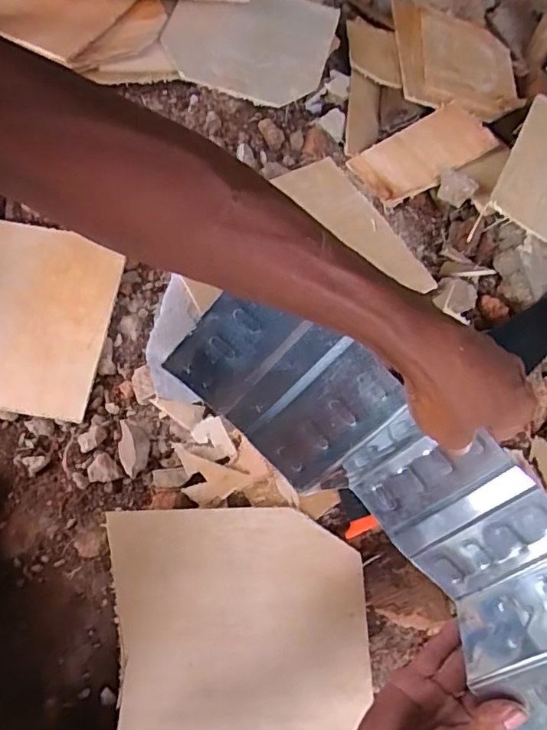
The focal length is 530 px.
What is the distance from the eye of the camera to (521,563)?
390 millimetres

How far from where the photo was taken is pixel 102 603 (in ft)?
1.75

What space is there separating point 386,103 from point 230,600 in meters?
0.69

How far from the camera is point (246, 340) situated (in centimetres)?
36.8

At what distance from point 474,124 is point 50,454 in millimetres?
728

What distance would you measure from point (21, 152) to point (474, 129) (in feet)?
2.41

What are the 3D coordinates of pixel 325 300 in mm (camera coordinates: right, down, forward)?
(26, -31, 263)

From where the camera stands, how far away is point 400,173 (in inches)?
29.33

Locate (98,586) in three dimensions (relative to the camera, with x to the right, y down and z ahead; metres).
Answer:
(-0.177, 0.224, 0.539)

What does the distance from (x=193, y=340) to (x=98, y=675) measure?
357mm

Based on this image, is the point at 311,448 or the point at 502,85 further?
the point at 502,85

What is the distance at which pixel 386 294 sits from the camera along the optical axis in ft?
0.90

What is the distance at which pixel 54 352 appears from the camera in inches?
24.83

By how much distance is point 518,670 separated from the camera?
0.36 metres

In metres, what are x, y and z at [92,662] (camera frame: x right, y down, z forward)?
(-0.174, 0.286, 0.514)

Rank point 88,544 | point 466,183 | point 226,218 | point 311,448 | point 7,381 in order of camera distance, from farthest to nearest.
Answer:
1. point 466,183
2. point 7,381
3. point 88,544
4. point 311,448
5. point 226,218

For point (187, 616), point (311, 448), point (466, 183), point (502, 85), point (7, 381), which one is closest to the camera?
point (311, 448)

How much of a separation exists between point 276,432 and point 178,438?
0.23 meters

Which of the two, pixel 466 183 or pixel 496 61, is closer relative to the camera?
pixel 466 183

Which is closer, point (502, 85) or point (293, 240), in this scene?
point (293, 240)

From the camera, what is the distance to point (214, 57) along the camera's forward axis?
0.71 metres

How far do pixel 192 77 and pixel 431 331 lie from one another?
57.0cm

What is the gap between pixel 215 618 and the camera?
505 mm
